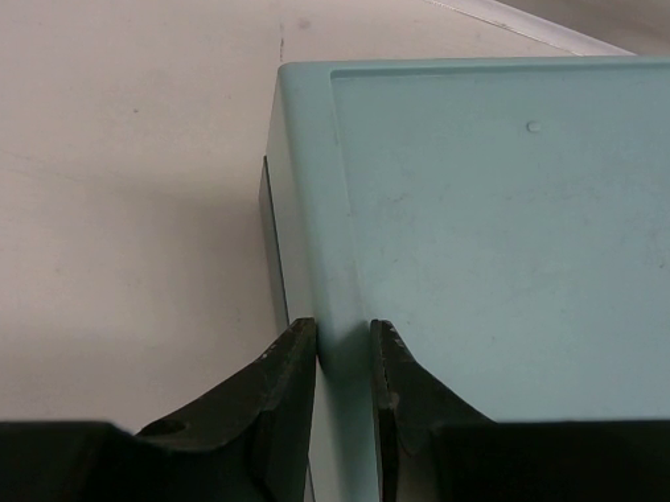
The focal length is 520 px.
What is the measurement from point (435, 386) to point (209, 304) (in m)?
0.231

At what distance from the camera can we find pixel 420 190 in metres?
0.170

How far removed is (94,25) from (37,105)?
59 millimetres

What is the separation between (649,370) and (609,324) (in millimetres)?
23

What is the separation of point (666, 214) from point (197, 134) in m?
0.253

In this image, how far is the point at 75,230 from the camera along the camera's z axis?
299 millimetres

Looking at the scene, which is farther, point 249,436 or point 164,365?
point 164,365

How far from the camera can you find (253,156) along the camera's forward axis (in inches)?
12.73

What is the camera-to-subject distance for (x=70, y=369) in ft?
0.938

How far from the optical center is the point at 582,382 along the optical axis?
0.548 feet

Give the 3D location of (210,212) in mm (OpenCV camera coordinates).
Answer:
(-73, -23, 313)

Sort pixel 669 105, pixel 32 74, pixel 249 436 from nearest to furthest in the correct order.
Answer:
1. pixel 249 436
2. pixel 669 105
3. pixel 32 74

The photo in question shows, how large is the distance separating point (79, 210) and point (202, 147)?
7.7 cm

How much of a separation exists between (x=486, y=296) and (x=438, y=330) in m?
0.021

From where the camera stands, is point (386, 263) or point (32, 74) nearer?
point (386, 263)

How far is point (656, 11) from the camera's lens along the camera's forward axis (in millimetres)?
375

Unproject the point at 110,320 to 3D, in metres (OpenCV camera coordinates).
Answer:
(-0.124, 0.039, 0.293)

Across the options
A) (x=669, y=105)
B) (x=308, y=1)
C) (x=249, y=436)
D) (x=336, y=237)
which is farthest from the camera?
(x=308, y=1)

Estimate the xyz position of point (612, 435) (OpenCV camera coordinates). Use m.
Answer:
(0.018, 0.012, 0.032)

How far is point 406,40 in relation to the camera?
0.357 metres

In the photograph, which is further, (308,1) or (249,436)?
(308,1)

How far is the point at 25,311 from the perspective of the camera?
0.942 ft

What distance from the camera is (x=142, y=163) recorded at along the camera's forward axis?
0.311 m
